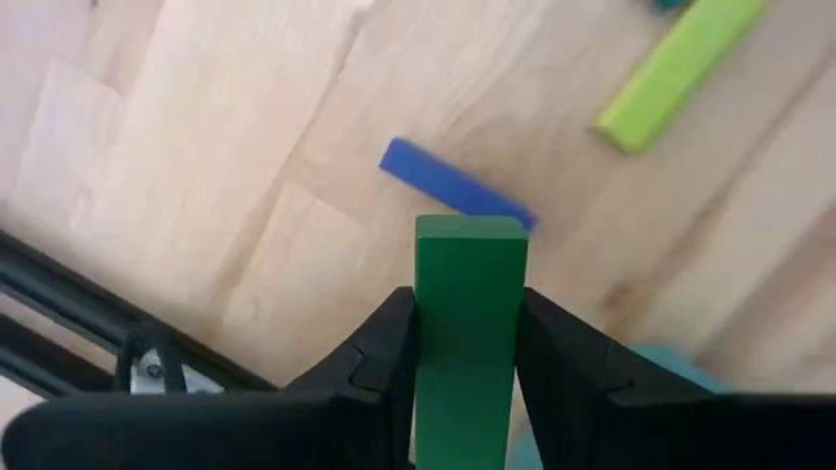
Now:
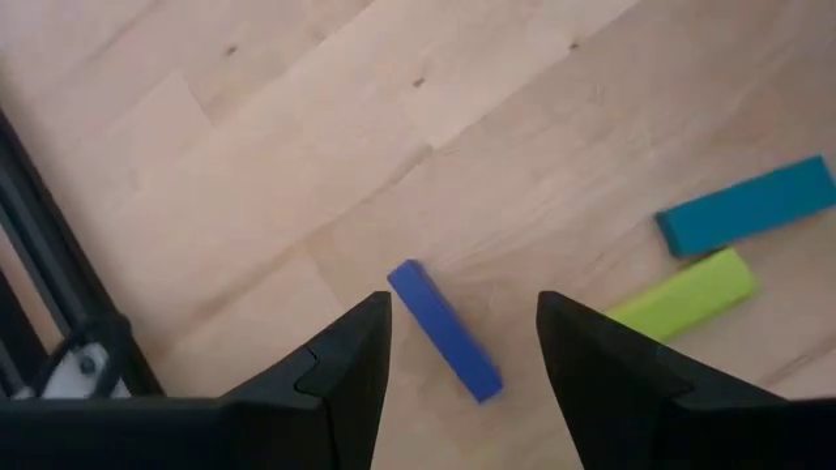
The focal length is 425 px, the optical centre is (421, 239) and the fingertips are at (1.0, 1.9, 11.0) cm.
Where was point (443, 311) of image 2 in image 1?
[450, 175]
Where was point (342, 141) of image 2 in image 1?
[267, 51]
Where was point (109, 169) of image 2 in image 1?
[56, 190]
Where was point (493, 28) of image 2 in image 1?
out of view
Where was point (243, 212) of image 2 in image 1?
[209, 171]
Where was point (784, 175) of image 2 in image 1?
out of view
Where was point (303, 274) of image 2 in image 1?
[300, 205]
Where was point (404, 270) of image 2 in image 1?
[393, 153]
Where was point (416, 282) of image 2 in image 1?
[411, 160]
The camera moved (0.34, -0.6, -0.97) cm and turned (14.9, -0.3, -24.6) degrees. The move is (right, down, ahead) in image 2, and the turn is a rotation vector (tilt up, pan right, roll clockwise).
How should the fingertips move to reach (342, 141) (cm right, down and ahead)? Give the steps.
In image 1: (267, 51)
Lens distortion: small, but there's too little parallax to triangulate reliably
Depth: about 24.0 cm
Right of the camera = (x - centre x) * depth / focal length = (342 - 421) * 24.0 / 425 = -4.5 cm
Down from the camera = (y - centre y) * depth / focal length = (141 - 239) * 24.0 / 425 = -5.5 cm
Offset = (right, down, depth) - fingertips = (-4.5, -5.5, 24.0) - (1.0, 1.9, 11.0) = (-5.5, -7.4, 13.0) cm
Would the fingertips close on that exact spot? no
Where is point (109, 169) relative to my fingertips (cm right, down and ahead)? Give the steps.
In image 1: (56, 190)
Lens distortion: small
Corrected for the turn = (56, 190) rotated by (-14.9, 0.3, 24.6) degrees = (103, 156)
Parallax in y = 156 - 169 = -13 px
Pixels from centre = 156 - 239 = -83 px
Depth = (focal length * move down - pixels from centre * move ahead) / parallax = (425 * (-0.6) - (-83) * (-0.97)) / (-13) = (-255 - 80.51) / (-13) = -335.51 / (-13) = 25.8 cm
Right of the camera: about -19.3 cm
Down from the camera: about -4.4 cm
Offset = (right, down, depth) - fingertips = (-19.3, -4.4, 25.8) - (1.0, 1.9, 11.0) = (-20.3, -6.3, 14.8) cm
Would the fingertips close on that exact spot? no
